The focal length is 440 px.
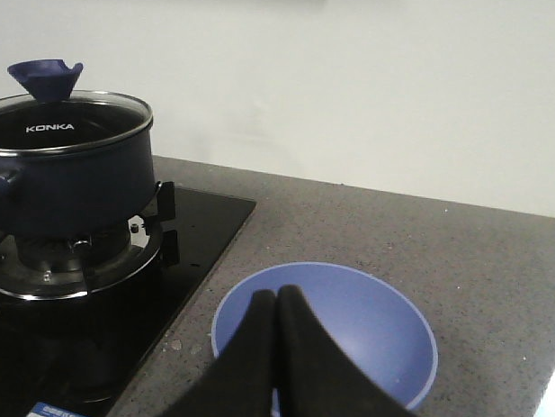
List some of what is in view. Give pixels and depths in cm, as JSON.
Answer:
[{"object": "lighter blue bowl", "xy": [365, 328], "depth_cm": 35.4}]

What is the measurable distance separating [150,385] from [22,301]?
162mm

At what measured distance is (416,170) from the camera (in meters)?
0.640

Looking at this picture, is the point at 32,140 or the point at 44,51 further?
the point at 44,51

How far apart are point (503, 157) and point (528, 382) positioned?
33.9cm

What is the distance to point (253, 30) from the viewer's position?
23.84 inches

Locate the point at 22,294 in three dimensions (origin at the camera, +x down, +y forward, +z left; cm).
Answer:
(7.8, 40.7, 23.2)

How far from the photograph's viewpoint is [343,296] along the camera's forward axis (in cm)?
36.4

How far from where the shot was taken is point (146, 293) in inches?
16.85

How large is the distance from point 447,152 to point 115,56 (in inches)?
20.20

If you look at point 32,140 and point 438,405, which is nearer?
point 438,405

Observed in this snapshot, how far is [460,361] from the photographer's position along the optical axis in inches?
14.72

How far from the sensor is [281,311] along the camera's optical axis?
0.322ft

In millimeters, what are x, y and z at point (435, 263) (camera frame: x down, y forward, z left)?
(61, 496, -177)

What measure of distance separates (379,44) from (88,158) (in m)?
0.397

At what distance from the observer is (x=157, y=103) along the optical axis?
69.2 cm

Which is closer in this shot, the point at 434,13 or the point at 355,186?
the point at 434,13

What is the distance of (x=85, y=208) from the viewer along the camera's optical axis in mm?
384
